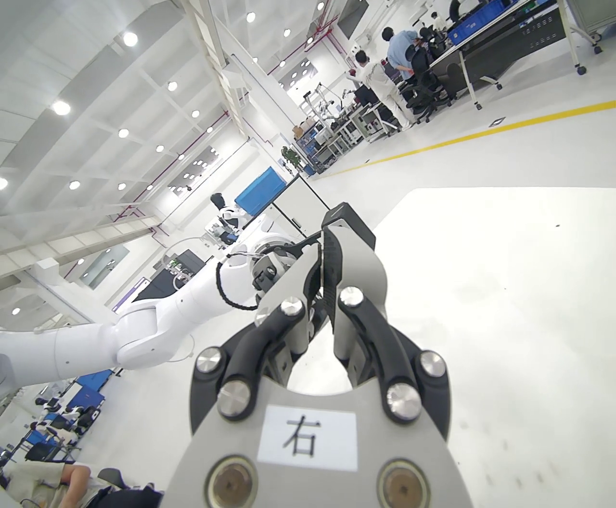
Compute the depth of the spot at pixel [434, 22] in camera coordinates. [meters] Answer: 3.222 m.
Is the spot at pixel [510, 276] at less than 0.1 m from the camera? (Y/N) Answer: N.
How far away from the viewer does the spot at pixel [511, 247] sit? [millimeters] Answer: 320 mm.
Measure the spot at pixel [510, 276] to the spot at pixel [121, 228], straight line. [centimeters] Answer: 778.6 cm.
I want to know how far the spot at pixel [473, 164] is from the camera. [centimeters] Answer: 190.1 cm.
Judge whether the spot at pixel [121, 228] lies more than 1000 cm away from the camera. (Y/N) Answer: N.
